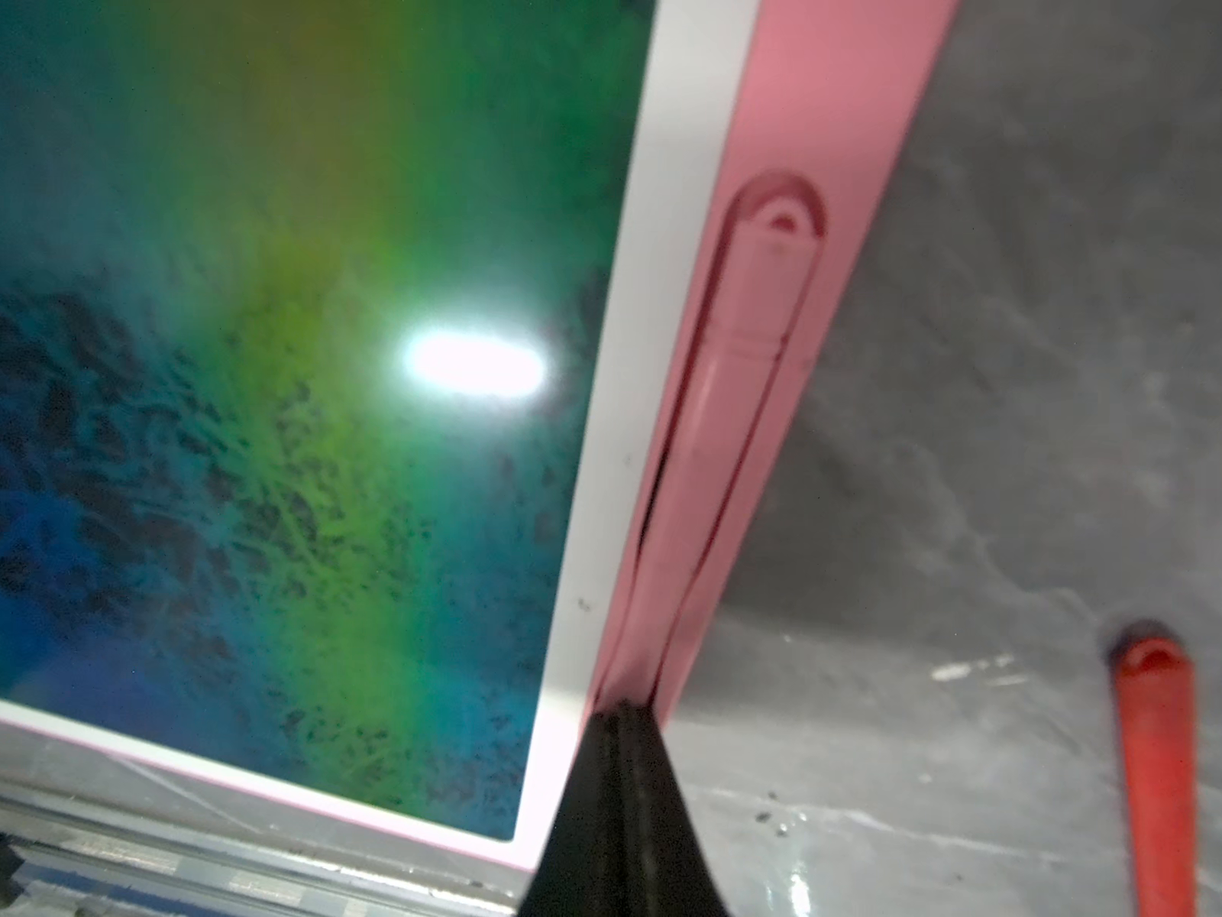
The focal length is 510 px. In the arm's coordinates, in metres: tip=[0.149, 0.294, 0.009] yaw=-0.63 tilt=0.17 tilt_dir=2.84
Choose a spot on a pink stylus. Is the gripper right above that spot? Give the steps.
Pink stylus: at (723, 445)
Where the gripper would land: (598, 721)
Offset right in the picture: about 0.016 m
Offset up in the picture: about 0.060 m
Picture right, in the arm's axes = (cos(yaw), sin(yaw)) = (cos(-0.63), sin(-0.63)) = (0.808, -0.589)
Picture up, in the arm's axes = (-sin(yaw), cos(yaw)) = (0.589, 0.808)
Move = offset right * picture right + offset up * picture up = 0.016 * (0.808, -0.589) + 0.060 * (0.589, 0.808) = (0.048, 0.039) m
New position = tip + move = (0.149, 0.294) + (0.048, 0.039) = (0.197, 0.333) m
Distance to move = sqrt(0.048^2 + 0.039^2) = 0.062 m
Lined up (within 0.02 m)? 0.062 >= 0.02, so no
